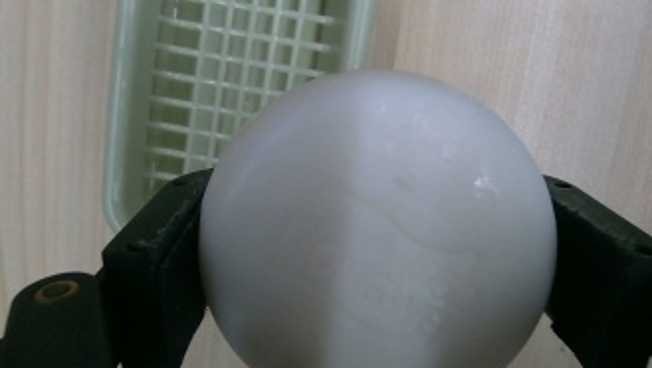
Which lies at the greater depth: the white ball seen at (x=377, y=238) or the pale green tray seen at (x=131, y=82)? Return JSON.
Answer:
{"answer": "pale green tray"}
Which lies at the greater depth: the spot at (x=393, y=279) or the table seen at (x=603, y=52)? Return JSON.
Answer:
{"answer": "table seen at (x=603, y=52)"}
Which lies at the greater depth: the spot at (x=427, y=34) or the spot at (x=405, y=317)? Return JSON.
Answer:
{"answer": "spot at (x=427, y=34)"}
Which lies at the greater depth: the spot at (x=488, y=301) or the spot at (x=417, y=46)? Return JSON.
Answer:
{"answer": "spot at (x=417, y=46)"}
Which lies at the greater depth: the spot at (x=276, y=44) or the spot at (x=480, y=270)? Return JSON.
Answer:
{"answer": "spot at (x=276, y=44)"}
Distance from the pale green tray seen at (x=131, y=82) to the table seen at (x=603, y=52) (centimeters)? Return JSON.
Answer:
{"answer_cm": 17.7}
